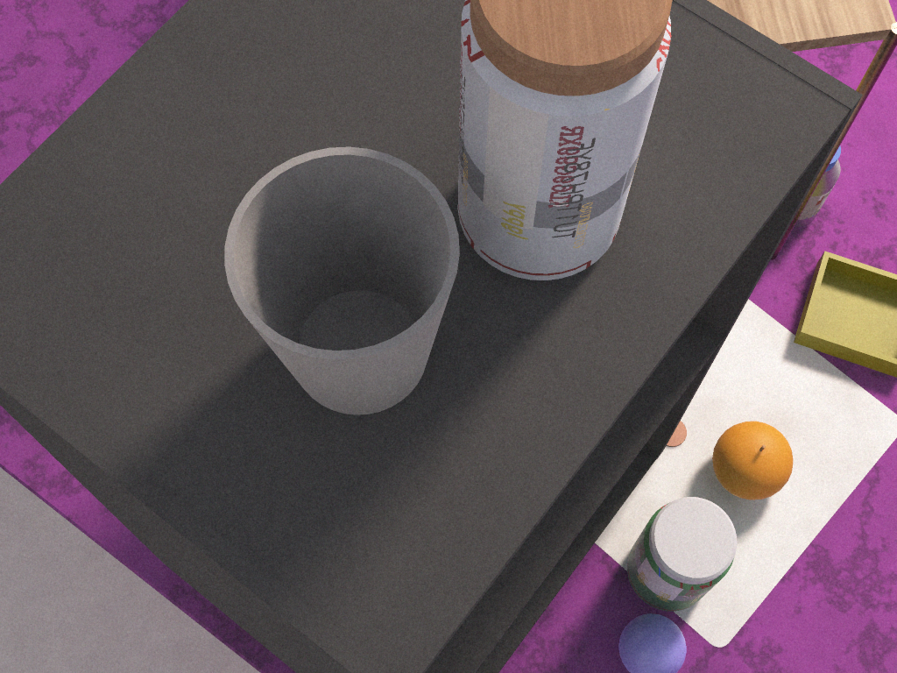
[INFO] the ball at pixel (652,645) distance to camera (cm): 92.3
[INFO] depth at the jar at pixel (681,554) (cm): 88.0
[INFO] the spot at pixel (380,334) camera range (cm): 49.1
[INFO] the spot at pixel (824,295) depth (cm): 107.6
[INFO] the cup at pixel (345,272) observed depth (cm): 48.5
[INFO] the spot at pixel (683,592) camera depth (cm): 90.2
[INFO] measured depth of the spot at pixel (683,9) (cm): 55.2
